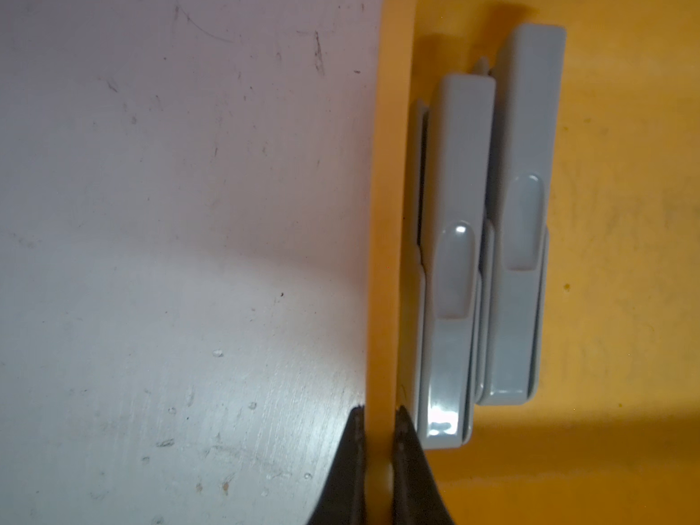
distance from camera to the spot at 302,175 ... 13.8 centimetres.
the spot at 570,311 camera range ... 14.6 centimetres.
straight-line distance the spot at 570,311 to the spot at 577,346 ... 1.9 centimetres.
